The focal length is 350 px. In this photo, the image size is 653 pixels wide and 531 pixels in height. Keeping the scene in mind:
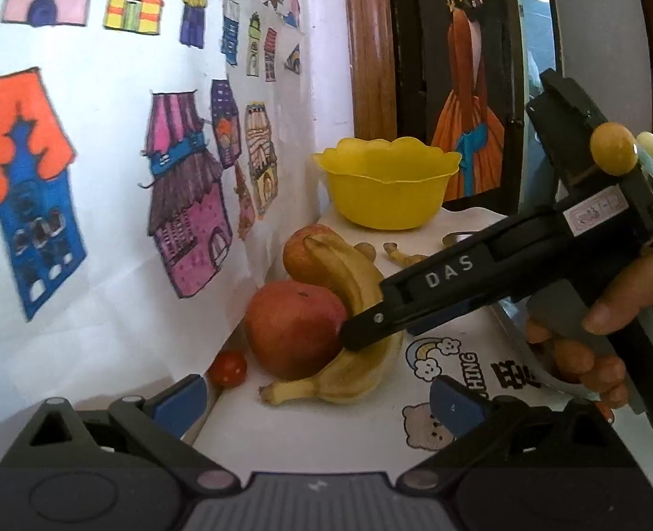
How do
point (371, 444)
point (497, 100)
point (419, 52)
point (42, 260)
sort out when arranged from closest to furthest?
point (42, 260) < point (371, 444) < point (419, 52) < point (497, 100)

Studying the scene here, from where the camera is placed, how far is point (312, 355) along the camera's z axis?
0.21m

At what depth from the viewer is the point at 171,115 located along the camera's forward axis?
0.522 feet

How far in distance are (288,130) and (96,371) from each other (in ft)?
1.20

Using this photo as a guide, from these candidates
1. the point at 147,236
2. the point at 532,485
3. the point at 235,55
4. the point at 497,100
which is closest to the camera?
the point at 532,485

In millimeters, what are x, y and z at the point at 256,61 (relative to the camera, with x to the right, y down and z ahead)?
(-63, -191, 282)

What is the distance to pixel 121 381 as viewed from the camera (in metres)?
0.12

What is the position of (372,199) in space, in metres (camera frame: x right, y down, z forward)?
(0.061, -0.087, 0.453)

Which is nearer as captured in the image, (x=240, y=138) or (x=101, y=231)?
(x=101, y=231)

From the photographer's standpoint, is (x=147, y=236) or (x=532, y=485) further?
(x=147, y=236)

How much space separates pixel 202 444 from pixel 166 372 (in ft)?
0.19

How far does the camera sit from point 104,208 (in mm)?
119

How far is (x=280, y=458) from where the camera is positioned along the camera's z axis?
16.9 cm

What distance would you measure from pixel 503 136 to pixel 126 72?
4.642ft

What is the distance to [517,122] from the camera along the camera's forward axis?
1206 mm

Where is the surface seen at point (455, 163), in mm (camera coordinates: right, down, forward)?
(192, -155, 486)

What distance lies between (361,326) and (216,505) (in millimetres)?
144

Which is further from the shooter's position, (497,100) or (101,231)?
(497,100)

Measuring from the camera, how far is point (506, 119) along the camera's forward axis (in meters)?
1.20

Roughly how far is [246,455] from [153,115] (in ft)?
0.61

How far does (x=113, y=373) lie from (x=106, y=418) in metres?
0.04

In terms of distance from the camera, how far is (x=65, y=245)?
99 mm

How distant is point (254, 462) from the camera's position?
16.6 centimetres
